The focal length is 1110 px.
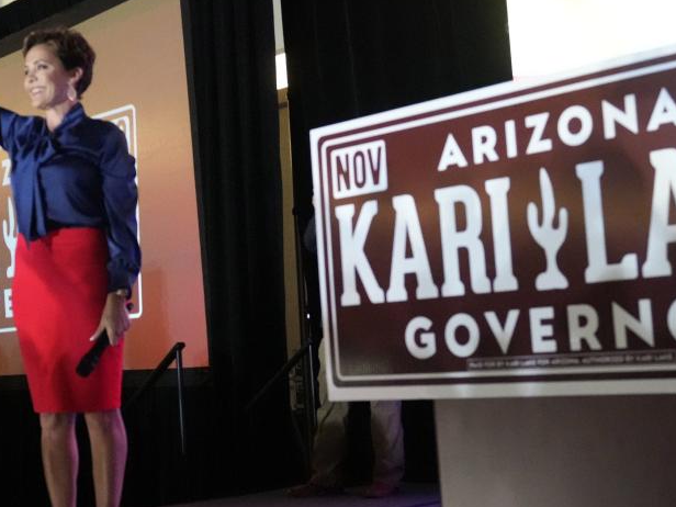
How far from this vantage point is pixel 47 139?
244 centimetres

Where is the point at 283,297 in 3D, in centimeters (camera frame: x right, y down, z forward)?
(-26, 21, 517)

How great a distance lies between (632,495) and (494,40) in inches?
143

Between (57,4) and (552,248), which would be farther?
(57,4)

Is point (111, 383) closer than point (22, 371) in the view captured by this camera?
Yes

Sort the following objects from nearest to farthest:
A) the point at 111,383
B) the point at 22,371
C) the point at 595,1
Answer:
1. the point at 111,383
2. the point at 595,1
3. the point at 22,371

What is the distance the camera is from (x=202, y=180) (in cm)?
543

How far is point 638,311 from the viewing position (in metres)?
1.18

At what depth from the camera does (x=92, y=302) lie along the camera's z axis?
2374 millimetres

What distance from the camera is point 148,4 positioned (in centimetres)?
584

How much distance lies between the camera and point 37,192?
2398mm

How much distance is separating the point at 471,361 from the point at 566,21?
323 centimetres

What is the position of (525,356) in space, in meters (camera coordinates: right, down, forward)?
(0.21, 0.12, 1.25)

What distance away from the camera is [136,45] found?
586 centimetres

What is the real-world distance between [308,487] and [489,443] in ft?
10.3

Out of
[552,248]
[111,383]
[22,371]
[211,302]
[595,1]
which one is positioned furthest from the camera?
[22,371]

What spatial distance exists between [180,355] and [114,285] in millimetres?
2819

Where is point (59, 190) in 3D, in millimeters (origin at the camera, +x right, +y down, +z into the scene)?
(-599, -136, 2368)

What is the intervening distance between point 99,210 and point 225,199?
2879 millimetres

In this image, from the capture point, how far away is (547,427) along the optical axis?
139cm

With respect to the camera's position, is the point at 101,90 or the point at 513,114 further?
the point at 101,90

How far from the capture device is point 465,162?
1308mm

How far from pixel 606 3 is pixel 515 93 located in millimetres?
3043
